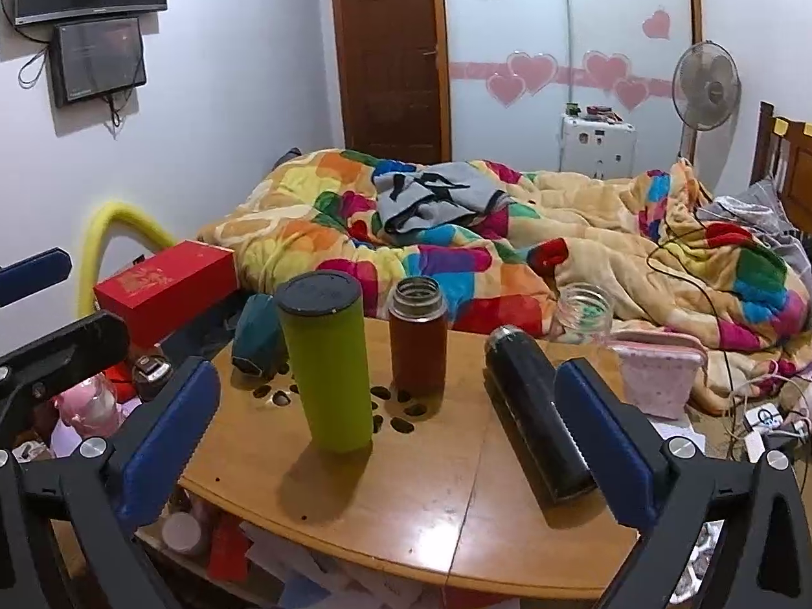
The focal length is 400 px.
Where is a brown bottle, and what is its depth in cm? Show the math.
Pixel: (417, 336)
Edges: (390, 337), (447, 335)
Size in the image = √((447 - 390)² + (337 - 335)²) = 57 px
Physical size ≈ 5.6 cm
Distance from the camera = focal length · physical size / size in the image = 400 · 5.6 / 57 = 39.3 cm
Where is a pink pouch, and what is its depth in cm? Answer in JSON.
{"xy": [658, 372], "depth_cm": 49.6}
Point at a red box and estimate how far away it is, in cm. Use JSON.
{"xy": [166, 288], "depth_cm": 64.2}
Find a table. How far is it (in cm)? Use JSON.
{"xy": [425, 507], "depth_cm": 29.5}
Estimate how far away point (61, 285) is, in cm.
106.0
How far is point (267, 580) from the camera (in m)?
0.380
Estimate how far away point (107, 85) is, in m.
1.092
